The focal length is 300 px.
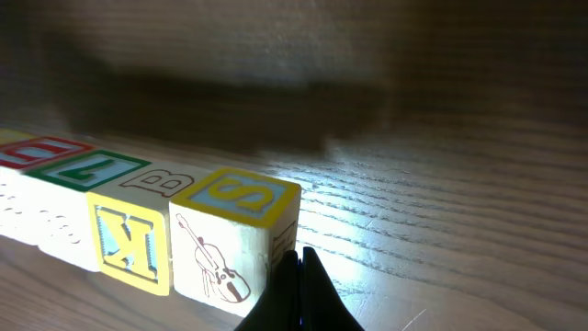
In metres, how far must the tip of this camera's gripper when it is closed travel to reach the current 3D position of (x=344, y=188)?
0.051

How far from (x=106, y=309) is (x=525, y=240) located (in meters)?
0.259

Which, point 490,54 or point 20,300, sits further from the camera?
point 20,300

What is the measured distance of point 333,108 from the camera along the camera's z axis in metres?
0.123

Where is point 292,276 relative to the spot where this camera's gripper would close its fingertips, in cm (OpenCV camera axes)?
(0.1, -0.7, -2.0)

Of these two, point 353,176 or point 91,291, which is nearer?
point 353,176

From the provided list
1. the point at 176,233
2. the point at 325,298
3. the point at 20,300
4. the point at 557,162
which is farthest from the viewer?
the point at 20,300

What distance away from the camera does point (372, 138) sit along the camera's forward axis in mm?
122

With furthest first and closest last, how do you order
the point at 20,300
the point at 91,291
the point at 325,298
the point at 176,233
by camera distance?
the point at 20,300 > the point at 91,291 > the point at 176,233 > the point at 325,298

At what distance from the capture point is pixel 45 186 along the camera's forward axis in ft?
0.319

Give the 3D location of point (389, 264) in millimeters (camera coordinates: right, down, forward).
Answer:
(46, 47, 139)

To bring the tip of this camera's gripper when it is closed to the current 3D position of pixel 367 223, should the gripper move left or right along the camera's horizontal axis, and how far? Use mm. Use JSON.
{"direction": "right", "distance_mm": 35}

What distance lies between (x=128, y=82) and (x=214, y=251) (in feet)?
0.359

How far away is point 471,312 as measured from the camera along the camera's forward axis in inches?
5.32

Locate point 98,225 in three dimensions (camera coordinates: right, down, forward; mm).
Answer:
(-61, 19, 93)

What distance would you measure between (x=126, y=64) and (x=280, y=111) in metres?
0.081

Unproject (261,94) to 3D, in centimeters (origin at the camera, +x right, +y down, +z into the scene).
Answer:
(-1.3, -3.0, 13.0)

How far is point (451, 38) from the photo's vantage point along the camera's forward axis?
0.340 ft

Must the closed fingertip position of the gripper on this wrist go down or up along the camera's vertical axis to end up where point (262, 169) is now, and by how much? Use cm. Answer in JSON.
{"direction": "up", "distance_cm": 3.2}

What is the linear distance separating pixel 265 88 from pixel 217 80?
0.076 ft

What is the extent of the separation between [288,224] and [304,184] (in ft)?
0.164

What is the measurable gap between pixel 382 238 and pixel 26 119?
0.211 meters

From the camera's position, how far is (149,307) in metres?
0.200

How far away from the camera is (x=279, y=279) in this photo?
72 mm

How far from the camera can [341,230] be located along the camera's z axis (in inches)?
5.52

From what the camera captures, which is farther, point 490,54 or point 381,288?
point 381,288

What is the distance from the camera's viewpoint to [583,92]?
0.323 feet
